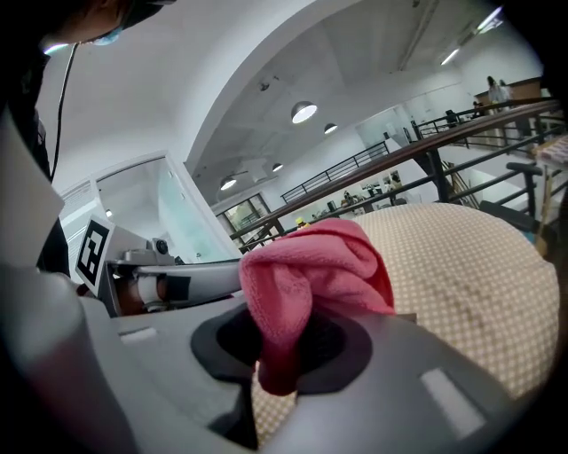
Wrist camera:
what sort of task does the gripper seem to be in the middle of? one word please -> grasping
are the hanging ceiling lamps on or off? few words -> switched on
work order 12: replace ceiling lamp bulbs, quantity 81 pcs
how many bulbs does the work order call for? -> the work order calls for 81 pcs.
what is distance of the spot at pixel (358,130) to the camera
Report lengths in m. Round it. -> 4.9 m
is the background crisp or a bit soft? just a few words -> a bit soft and hazy
